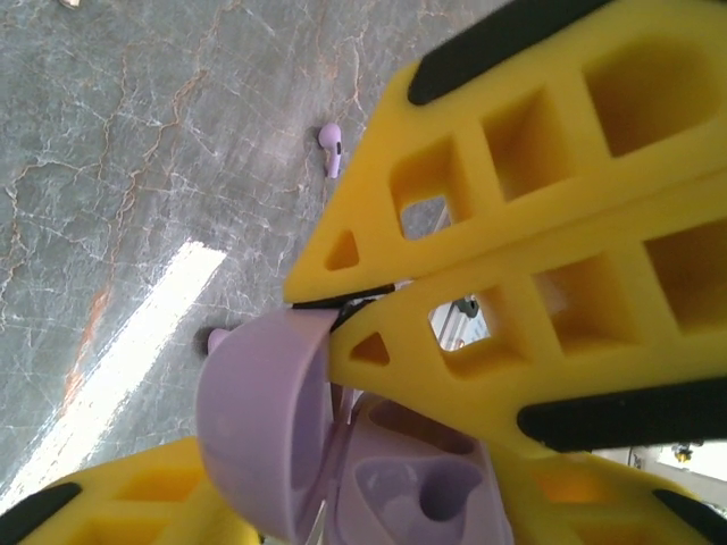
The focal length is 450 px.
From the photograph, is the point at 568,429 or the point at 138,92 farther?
the point at 138,92

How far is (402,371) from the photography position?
5.9 centimetres

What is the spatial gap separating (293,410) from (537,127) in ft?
0.139

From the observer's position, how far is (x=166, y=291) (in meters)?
0.203

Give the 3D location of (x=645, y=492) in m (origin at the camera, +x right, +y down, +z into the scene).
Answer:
(0.039, 0.030, 0.060)

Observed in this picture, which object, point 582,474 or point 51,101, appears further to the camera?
point 51,101

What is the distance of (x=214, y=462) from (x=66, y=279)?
157 millimetres

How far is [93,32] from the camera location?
0.566ft

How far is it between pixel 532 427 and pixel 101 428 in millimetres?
190

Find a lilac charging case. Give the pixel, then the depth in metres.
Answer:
(420, 494), 0.059 metres

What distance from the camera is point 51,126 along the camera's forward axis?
164 mm

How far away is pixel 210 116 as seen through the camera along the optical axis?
0.705 feet

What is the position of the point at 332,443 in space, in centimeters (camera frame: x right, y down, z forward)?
(-0.4, 2.4, 6.2)

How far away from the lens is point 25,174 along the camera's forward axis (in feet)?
0.519

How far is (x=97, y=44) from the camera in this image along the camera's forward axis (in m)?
0.173

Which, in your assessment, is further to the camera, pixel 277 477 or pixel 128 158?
pixel 128 158

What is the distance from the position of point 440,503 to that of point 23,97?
0.186 m

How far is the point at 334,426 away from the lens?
6.5 cm
